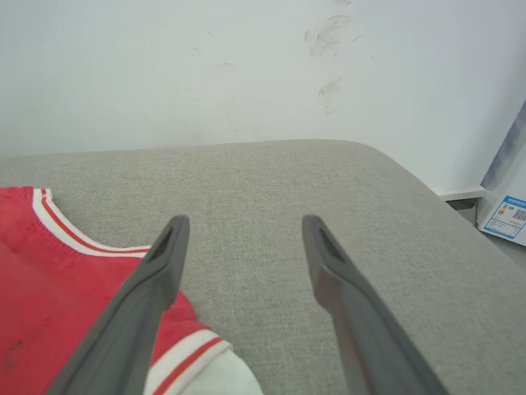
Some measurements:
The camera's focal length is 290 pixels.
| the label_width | 7.6 centimeters |
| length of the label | 10.8 centimeters |
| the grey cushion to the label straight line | 71.4 centimeters |
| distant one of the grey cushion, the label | the label |
